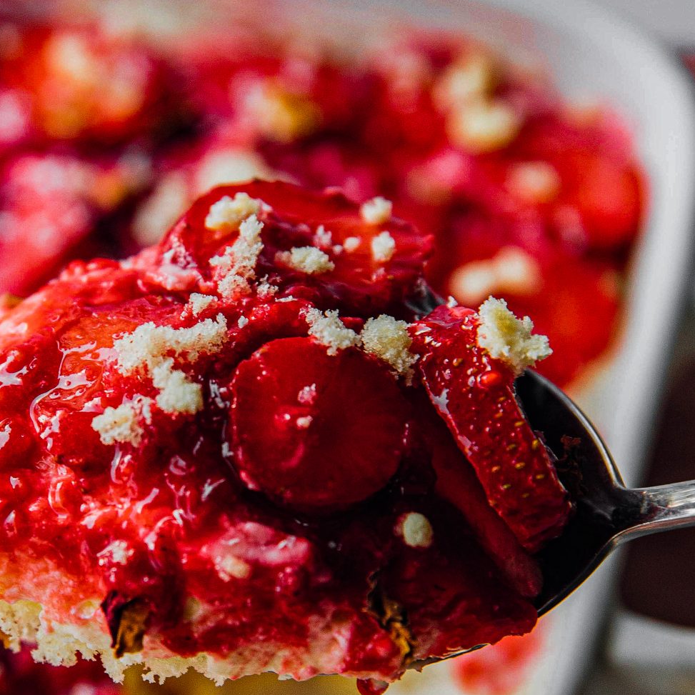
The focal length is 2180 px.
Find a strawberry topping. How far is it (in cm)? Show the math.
Pixel: (491, 426)
Edge pixels: (433, 311), (550, 537)
Size in pixels = sqrt((550 - 433)**2 + (537 - 311)**2) = 254 px
Real size ~ 3.0 cm
Depth = focal length * real size / size in pixels = 2180 * 3.0 / 254 = 25.7 cm
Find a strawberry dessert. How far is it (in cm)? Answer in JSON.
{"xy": [243, 456], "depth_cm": 25.1}
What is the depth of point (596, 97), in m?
0.368
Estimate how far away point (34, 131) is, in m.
0.376
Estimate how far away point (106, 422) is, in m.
0.251
